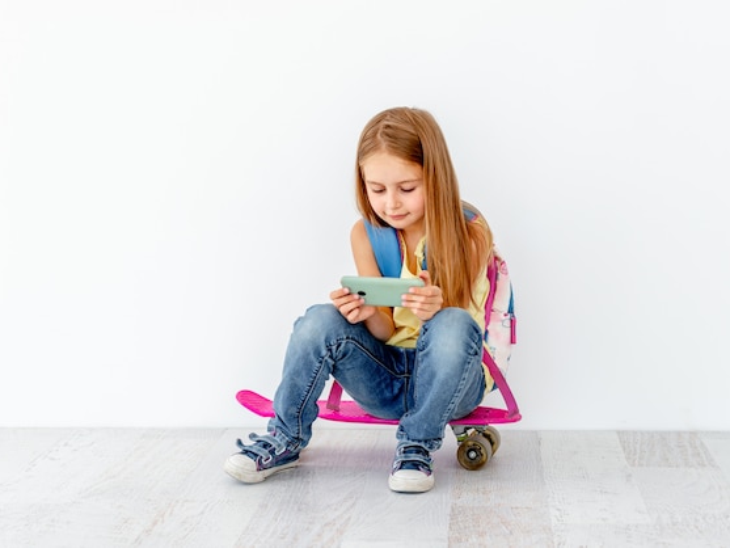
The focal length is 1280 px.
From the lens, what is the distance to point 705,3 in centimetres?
231

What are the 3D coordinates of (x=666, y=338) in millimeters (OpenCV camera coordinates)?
(571, 123, 2413)

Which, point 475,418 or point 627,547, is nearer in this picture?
point 627,547

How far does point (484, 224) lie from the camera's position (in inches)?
88.0

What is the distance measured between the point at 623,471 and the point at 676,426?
12.0 inches

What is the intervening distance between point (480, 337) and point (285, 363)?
13.2 inches

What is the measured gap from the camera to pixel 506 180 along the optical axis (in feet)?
7.83

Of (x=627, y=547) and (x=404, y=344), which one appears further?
(x=404, y=344)

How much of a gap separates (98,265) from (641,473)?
3.63 ft

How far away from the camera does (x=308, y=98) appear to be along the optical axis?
2.40m

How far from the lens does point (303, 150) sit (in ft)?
7.94

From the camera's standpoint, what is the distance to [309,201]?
7.99 ft

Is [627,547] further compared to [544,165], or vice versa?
[544,165]

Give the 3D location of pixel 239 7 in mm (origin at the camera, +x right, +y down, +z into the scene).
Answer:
(-235, -499, 2389)

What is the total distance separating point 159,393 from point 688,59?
120 cm

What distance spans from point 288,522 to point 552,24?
40.4 inches

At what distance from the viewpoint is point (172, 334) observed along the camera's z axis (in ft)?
8.24

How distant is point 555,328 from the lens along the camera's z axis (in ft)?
7.96

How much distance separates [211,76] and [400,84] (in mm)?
359

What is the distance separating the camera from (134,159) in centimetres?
246

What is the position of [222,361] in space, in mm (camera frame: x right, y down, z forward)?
(-281, 172, 2514)
